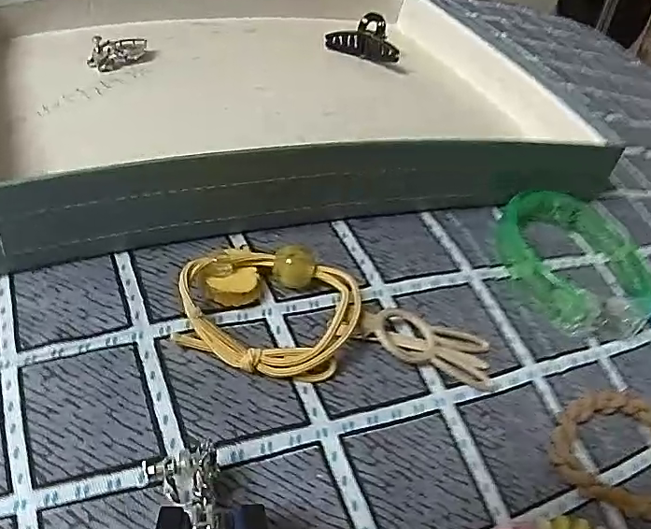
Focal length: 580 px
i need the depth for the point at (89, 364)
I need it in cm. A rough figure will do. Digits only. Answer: 14
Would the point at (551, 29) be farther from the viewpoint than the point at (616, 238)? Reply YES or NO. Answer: YES
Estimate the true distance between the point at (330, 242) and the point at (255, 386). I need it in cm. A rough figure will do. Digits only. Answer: 7
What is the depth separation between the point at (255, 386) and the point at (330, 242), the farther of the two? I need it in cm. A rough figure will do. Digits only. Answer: 5
